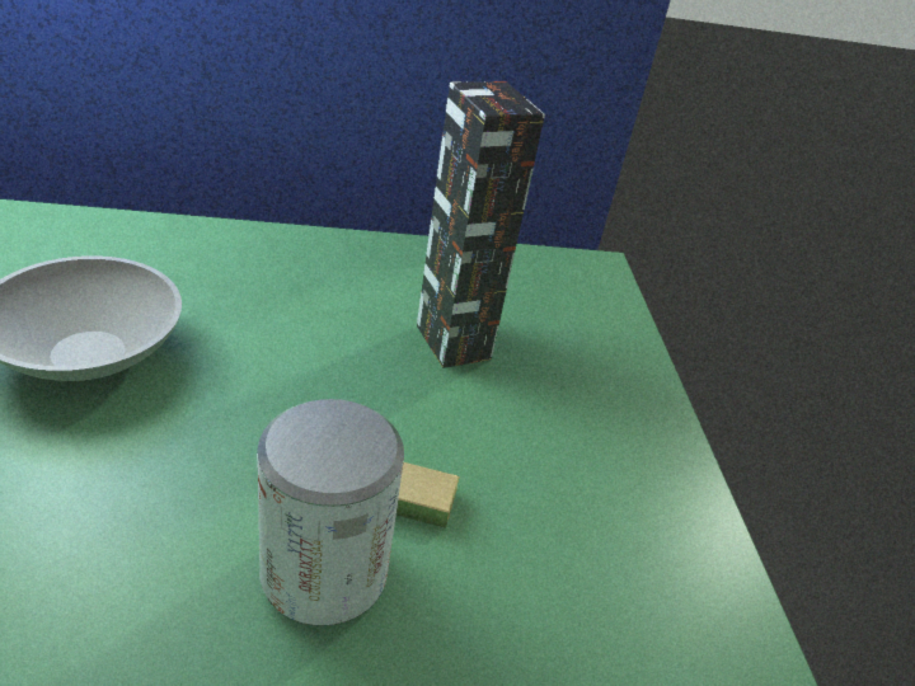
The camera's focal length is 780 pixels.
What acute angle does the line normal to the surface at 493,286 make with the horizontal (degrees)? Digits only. 0
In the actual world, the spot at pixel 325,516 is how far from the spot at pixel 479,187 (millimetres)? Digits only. 258
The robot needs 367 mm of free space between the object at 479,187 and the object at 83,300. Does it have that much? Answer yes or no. No.
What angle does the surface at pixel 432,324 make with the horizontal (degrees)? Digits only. 90
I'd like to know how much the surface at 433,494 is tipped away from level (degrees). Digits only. 0
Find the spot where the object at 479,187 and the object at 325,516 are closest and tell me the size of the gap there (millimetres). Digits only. 175
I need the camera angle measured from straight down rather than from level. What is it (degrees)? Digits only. 53
